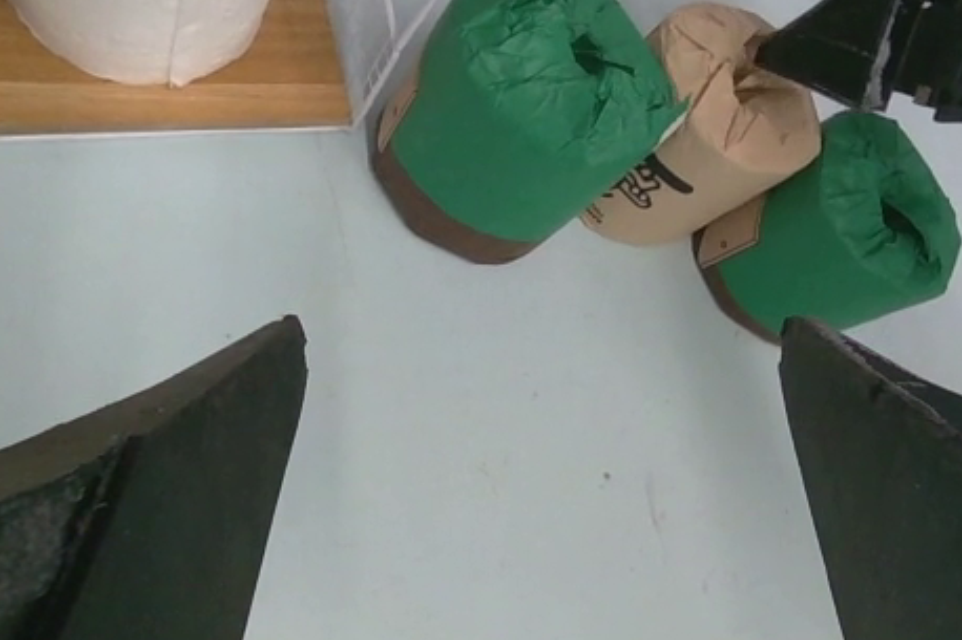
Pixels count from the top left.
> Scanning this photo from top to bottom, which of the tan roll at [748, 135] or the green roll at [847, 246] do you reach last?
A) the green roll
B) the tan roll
A) the green roll
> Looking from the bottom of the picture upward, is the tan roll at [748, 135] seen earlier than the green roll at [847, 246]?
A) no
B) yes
A) no
